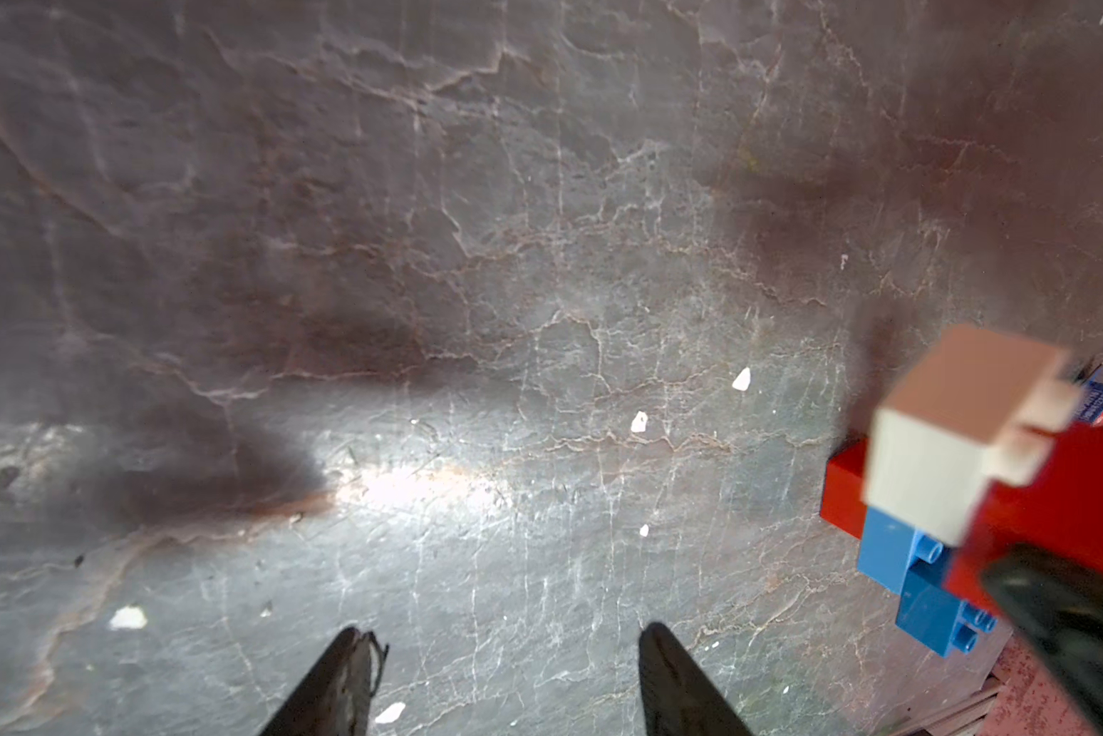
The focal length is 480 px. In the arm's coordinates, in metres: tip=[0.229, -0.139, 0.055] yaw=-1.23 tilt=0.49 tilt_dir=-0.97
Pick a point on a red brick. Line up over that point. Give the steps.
Red brick: pixel (846, 493)
Where the gripper would land: (428, 521)
Gap right in the picture ≈ 0.195 m
Gap up in the picture ≈ -0.044 m, after correcting for the viewing angle (in raw pixels, the point is above the landing spot)
Picture right, in the arm's axes = (cos(yaw), sin(yaw)) = (cos(-1.23), sin(-1.23)) = (0.334, -0.942)
Picture up, in the arm's axes = (-sin(yaw), cos(yaw)) = (0.942, 0.334)
Move = gap right × picture right + gap up × picture up = 0.195 × (0.334, -0.942) + (-0.044) × (0.942, 0.334) = (0.024, -0.198) m
Goal = tip + move = (0.229, -0.139) + (0.024, -0.198) = (0.253, -0.337) m
Length of the move = √(0.024² + (-0.198)²) = 0.199 m
Lined up before the move (within 0.02 m)? 0.199 ≥ 0.02, so no
